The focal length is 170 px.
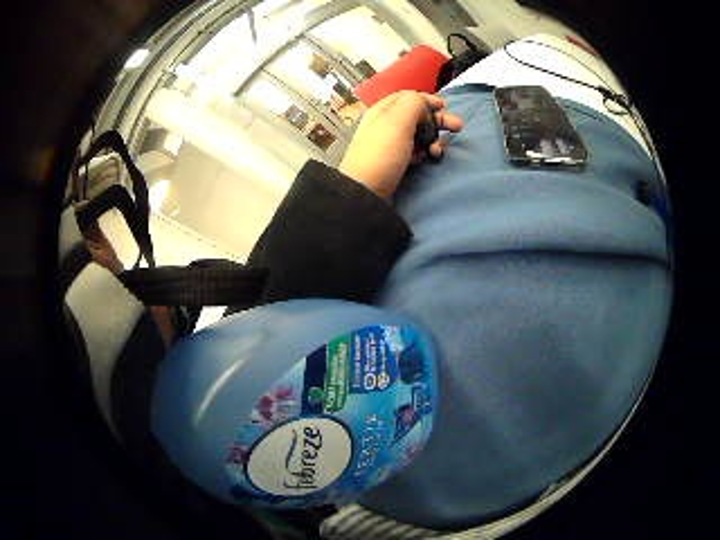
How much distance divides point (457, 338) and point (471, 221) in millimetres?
76

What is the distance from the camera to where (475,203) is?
0.111 metres

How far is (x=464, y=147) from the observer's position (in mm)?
147

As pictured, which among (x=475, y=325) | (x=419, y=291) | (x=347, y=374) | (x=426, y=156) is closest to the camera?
(x=347, y=374)

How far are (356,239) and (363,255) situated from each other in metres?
0.013

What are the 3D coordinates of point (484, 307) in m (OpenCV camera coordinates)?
(0.069, 0.028, 0.086)

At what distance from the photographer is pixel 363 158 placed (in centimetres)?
13.4

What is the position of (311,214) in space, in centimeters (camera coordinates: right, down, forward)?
(-3.9, -3.2, 11.9)

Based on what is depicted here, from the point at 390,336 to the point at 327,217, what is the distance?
0.087 m

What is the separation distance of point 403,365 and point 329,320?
0.134 ft

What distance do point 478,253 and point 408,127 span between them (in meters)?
0.118

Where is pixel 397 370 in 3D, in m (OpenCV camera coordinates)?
(0.014, 0.048, 0.067)

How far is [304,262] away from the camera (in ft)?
0.406

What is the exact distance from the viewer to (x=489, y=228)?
9.1 cm

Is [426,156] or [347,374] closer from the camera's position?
[347,374]

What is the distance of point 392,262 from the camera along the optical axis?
0.142 metres

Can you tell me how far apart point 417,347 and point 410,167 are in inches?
7.52

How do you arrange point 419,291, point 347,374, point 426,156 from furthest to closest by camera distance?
point 426,156 > point 419,291 > point 347,374

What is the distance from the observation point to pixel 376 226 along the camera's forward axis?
124 mm

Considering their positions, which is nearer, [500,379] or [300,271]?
[500,379]

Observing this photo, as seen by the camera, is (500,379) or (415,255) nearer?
(500,379)

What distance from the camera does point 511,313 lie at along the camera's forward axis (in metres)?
0.074

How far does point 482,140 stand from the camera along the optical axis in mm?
134
